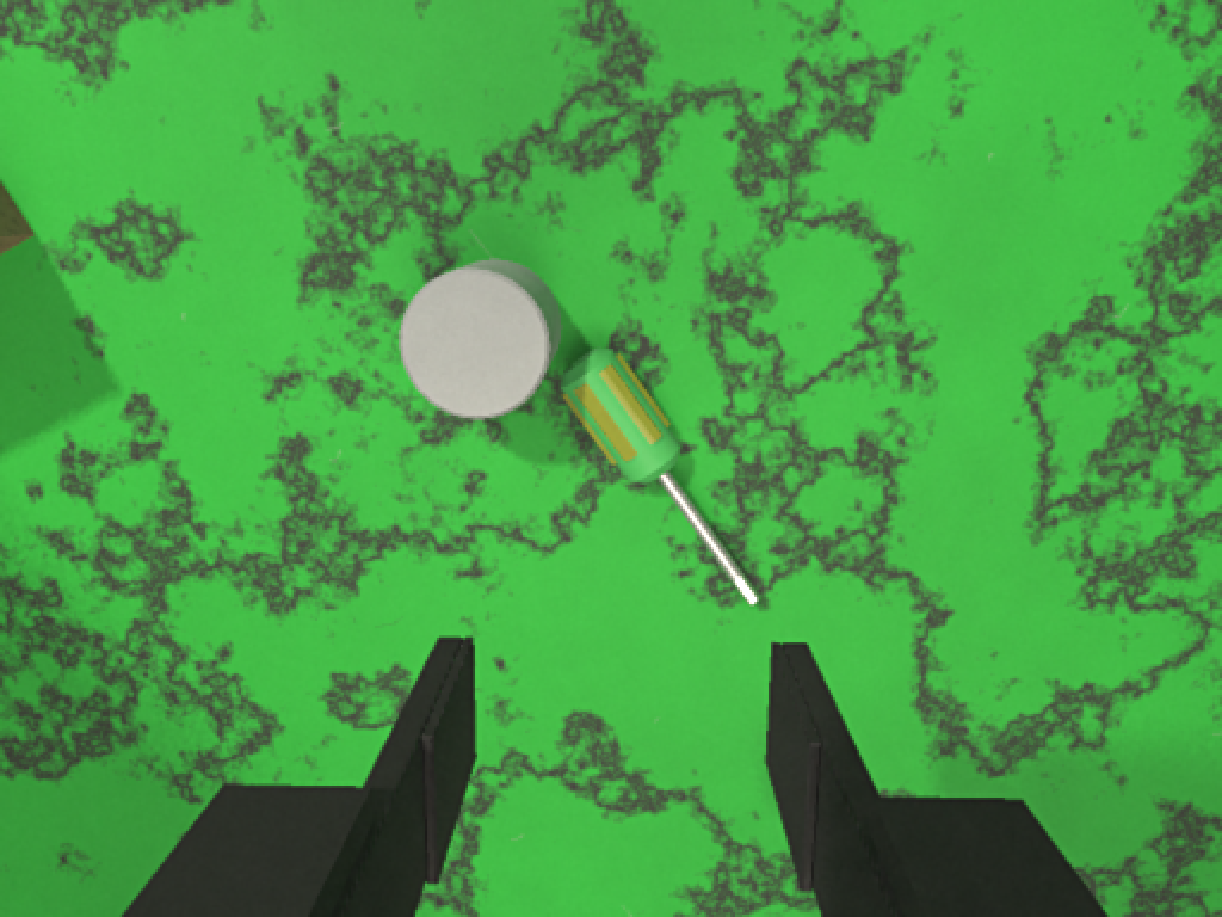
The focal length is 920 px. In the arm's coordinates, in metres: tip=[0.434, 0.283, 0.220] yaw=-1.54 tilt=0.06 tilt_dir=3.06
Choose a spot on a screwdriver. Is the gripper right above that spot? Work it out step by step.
Screwdriver: pixel (638, 438)
Where the gripper would land: (628, 450)
Offset right in the picture ~ 0.002 m
Offset up in the picture ~ 0.004 m
Picture right, in the arm's axes = (cos(yaw), sin(yaw)) = (cos(-1.54), sin(-1.54)) = (0.031, -1.000)
Picture up, in the arm's axes = (-sin(yaw), cos(yaw)) = (1.000, 0.031)
Move = offset right * picture right + offset up * picture up = 0.002 * (0.031, -1.000) + 0.004 * (1.000, 0.031) = (0.004, -0.002) m
Goal = tip + move = (0.434, 0.283) + (0.004, -0.002) = (0.438, 0.281) m
Distance to move = sqrt(0.004**2 + (-0.002)**2) = 0.004 m
Lined up (within 0.02 m)? 0.004 < 0.02, so yes
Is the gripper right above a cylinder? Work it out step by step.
Cylinder: pixel (480, 337)
Where the gripper would land: (628, 450)
Offset right in the picture ~ -0.038 m
Offset up in the picture ~ 0.035 m
Picture right, in the arm's axes = (cos(yaw), sin(yaw)) = (cos(-1.54), sin(-1.54)) = (0.031, -1.000)
Picture up, in the arm's axes = (-sin(yaw), cos(yaw)) = (1.000, 0.031)
Move = offset right * picture right + offset up * picture up = -0.038 * (0.031, -1.000) + 0.035 * (1.000, 0.031) = (0.034, 0.039) m
Goal = tip + move = (0.434, 0.283) + (0.034, 0.039) = (0.468, 0.322) m
Distance to move = sqrt(0.034**2 + 0.039**2) = 0.052 m
Lined up (within 0.02 m)? 0.052 >= 0.02, so no
